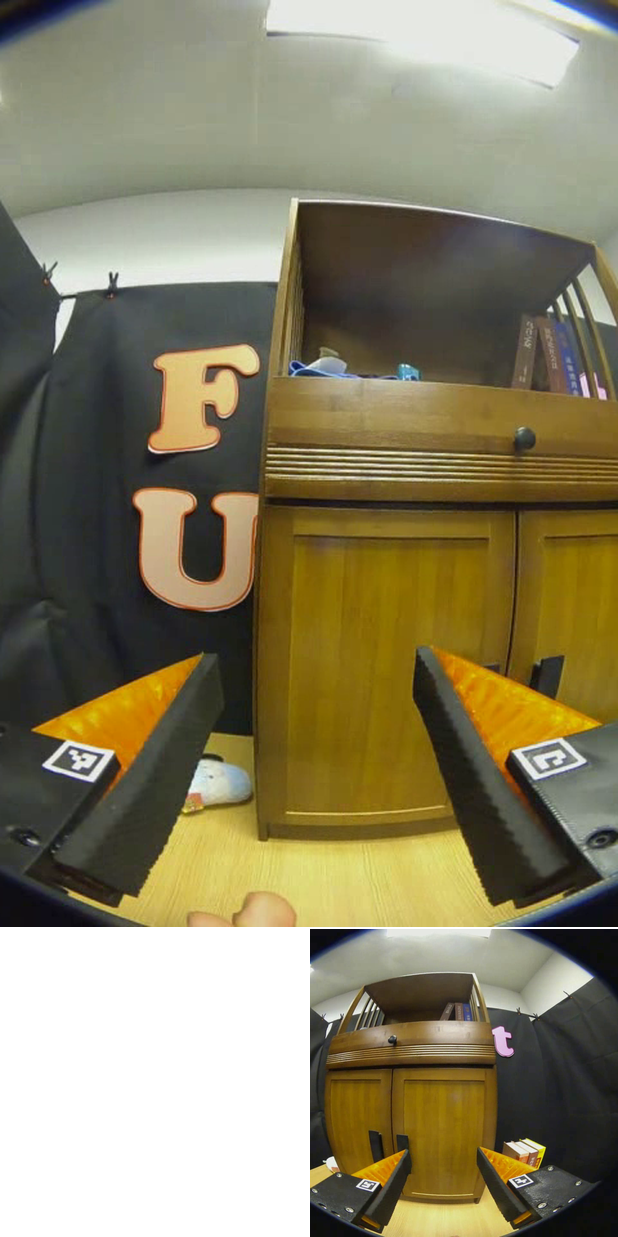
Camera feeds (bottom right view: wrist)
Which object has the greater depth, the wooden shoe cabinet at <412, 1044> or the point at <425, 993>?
point at <425, 993>
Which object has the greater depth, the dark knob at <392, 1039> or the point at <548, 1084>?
point at <548, 1084>
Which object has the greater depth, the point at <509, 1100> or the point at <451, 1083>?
point at <509, 1100>
